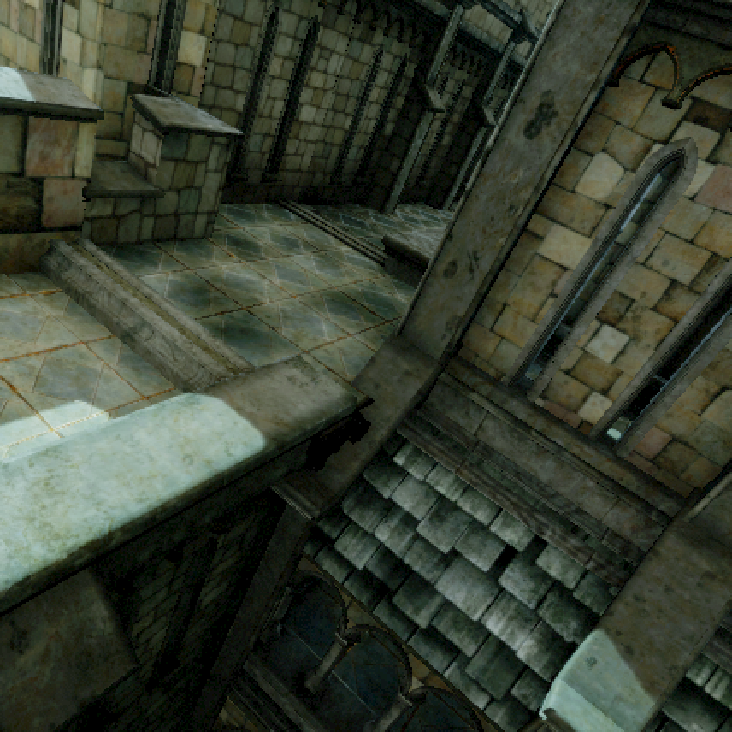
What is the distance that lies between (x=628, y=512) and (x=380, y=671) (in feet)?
17.5

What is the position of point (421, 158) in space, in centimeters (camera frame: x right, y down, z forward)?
(134, -536, 1498)

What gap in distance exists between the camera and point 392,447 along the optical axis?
6.38 metres

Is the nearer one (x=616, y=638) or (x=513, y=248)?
(x=616, y=638)

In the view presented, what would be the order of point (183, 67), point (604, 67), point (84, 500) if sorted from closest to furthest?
point (84, 500), point (604, 67), point (183, 67)

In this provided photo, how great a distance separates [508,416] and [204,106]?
629cm

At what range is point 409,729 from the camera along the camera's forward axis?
8227 mm

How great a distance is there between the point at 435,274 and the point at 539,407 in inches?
68.2

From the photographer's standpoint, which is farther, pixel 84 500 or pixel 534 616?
pixel 534 616

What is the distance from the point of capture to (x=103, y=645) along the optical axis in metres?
2.90

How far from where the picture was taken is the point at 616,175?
16.8ft

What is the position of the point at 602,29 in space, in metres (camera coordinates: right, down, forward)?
(1.80, -2.59, 4.72)

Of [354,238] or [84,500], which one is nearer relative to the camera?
[84,500]

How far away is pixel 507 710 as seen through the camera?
17.5ft

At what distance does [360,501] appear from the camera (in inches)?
244

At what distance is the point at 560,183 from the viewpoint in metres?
5.35

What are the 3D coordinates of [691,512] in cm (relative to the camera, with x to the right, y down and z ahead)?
(283, 131, 515)

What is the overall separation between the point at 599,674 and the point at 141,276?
6116mm

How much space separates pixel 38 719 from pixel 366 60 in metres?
11.4

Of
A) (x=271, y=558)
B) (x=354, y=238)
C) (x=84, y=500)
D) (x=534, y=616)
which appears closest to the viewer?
(x=84, y=500)

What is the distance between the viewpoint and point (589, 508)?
19.1 ft

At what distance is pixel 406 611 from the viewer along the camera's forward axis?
574 centimetres

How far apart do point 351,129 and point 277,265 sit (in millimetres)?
5117
